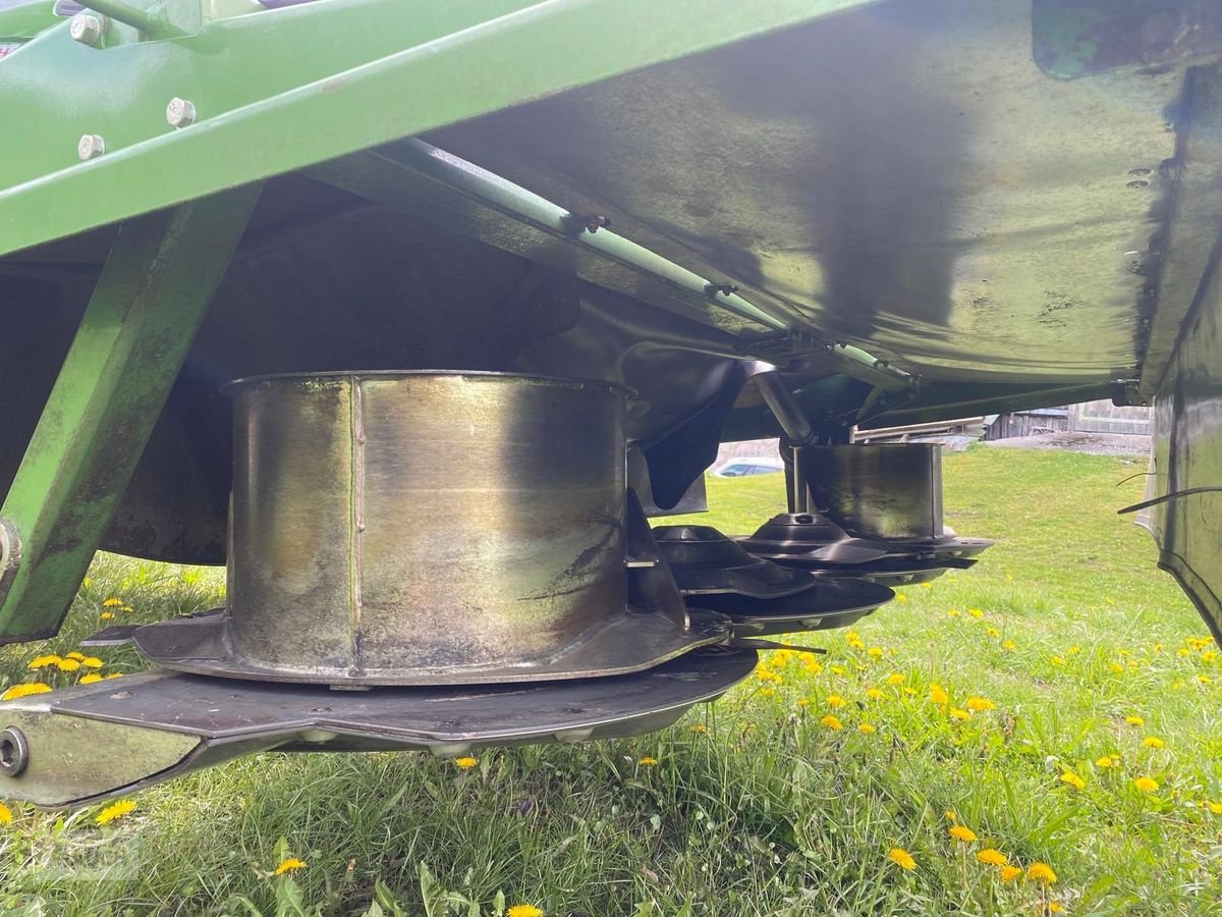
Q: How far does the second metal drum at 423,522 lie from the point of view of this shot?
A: ~92.7 cm
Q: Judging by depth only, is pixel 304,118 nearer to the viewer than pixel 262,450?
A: yes
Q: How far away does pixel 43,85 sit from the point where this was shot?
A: ~108.6 cm
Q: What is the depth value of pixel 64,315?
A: ~121.7 cm
